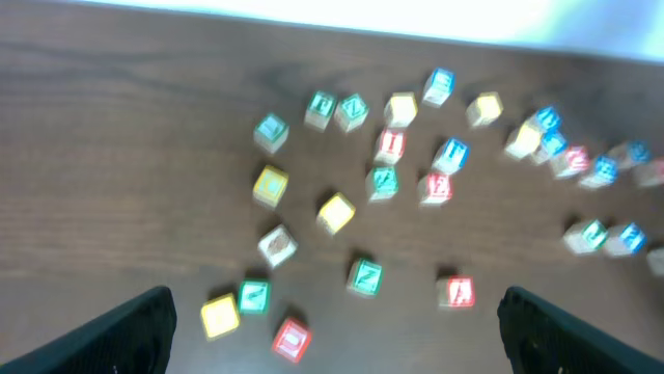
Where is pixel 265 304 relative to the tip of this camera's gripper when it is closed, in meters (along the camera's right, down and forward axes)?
(-0.070, 0.087, 0.249)

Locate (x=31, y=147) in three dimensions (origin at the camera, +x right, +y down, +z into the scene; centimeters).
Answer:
(-34.3, -4.6, 37.8)

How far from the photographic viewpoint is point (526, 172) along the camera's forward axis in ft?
1.584

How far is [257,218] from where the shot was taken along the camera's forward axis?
1.302 feet

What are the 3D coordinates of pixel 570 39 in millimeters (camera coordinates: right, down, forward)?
(390, -244, 553)

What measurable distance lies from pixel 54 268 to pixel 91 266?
35 millimetres

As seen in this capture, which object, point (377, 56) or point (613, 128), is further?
point (613, 128)

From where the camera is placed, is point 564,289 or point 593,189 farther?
point 593,189

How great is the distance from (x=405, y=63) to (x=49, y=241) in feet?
1.631

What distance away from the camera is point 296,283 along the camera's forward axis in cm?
38.3

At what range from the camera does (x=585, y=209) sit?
1.581 ft

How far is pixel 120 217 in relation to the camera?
0.372 m

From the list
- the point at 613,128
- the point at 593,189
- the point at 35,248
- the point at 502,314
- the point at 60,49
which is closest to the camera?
the point at 502,314

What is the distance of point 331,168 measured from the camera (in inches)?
17.03

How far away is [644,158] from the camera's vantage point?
490 mm

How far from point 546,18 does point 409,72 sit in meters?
0.227

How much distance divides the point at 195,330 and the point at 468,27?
0.557 meters

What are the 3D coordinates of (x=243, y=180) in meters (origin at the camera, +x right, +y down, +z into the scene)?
(-0.110, -0.009, 0.408)

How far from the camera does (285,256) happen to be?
36.0 centimetres

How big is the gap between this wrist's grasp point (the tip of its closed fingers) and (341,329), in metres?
0.308

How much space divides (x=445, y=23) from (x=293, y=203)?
360 millimetres

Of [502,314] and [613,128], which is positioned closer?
[502,314]

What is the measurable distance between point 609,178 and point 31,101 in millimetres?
753

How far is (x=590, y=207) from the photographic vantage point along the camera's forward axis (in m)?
0.485

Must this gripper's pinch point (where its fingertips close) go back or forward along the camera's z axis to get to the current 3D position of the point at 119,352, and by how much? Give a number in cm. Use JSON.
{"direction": "back", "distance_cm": 2.2}

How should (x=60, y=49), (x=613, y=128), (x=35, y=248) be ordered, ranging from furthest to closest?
(x=613, y=128)
(x=60, y=49)
(x=35, y=248)

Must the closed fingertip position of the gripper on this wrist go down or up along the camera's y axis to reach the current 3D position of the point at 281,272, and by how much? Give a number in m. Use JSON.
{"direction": "down", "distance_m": 0.063}
